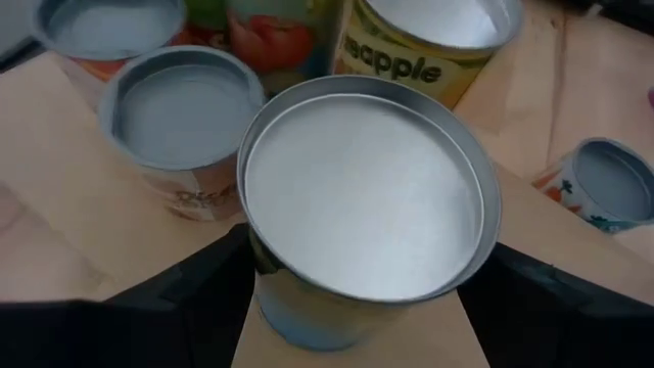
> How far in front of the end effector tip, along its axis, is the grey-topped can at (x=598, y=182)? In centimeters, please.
11.3 cm.
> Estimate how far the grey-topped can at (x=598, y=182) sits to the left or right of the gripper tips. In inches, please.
Right 6.7 in.
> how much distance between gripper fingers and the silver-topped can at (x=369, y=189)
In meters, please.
0.030 m.
